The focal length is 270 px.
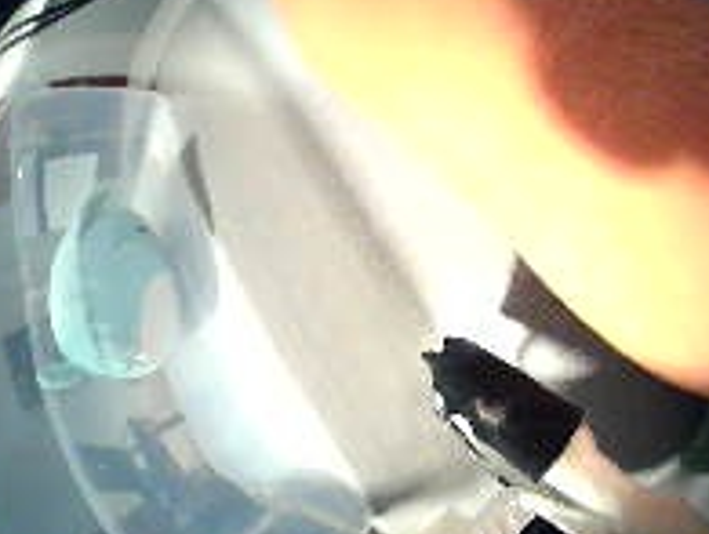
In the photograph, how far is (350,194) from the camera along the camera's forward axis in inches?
4.23

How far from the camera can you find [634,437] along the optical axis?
48 mm

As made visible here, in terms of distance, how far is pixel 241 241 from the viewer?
15.9 centimetres

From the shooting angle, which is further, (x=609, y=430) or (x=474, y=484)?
(x=474, y=484)

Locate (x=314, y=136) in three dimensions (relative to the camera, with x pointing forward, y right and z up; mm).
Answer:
(116, -18, 56)

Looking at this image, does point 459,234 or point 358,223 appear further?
point 358,223

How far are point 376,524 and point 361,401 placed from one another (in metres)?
0.109

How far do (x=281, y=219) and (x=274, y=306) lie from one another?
0.046 meters

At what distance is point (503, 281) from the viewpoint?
76 millimetres

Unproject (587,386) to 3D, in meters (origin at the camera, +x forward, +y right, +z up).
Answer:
(0.060, 0.072, -0.036)

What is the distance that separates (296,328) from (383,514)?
12.8 centimetres

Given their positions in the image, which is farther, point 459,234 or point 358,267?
point 358,267

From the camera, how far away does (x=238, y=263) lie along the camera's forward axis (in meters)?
0.164

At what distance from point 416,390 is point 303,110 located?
0.426 feet

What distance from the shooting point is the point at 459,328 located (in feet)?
0.284

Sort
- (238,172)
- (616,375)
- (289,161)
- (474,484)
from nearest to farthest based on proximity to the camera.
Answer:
(616,375) < (474,484) < (289,161) < (238,172)

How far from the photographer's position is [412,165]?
90 mm

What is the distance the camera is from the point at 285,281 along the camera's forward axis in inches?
5.46

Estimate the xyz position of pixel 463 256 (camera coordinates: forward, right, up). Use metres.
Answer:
(0.083, 0.034, 0.004)

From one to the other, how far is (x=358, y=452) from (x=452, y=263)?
0.115m

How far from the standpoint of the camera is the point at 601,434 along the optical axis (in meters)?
0.056

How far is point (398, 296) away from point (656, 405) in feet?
0.324

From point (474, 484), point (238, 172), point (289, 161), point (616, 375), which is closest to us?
point (616, 375)
